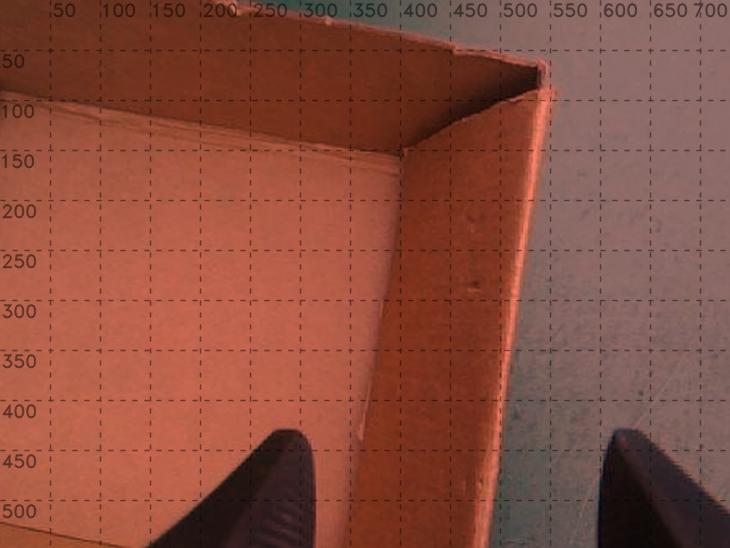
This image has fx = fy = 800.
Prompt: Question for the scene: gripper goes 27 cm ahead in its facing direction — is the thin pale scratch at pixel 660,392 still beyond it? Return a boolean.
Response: false

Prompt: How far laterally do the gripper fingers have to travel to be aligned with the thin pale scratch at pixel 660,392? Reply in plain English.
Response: Relative to the jaws, the side-to-side position of the thin pale scratch at pixel 660,392 is 8.7 cm to the right.

